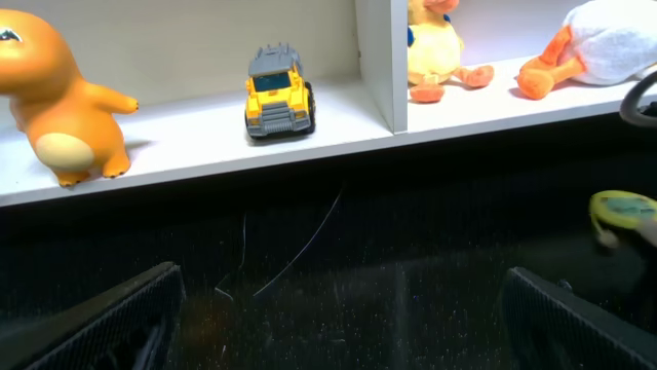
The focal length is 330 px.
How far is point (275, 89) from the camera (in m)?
0.295
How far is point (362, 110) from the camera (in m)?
0.351
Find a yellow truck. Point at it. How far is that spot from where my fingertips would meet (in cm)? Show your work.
Where the fingertips would meet: at (322, 309), depth ≈ 9.6 cm
Yellow truck: at (279, 90), depth ≈ 29.4 cm
Ahead = object depth − fingertip depth = 29.4 − 9.6 = 19.8 cm
Right of the fingertips ≈ -3.7 cm
Down from the fingertips ≈ -12.0 cm
Distance = √(ahead² + right² + down²) = √(19.8² + (-3.7)² + (-12.0)²) = 23.4 cm
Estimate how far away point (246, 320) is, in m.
0.268
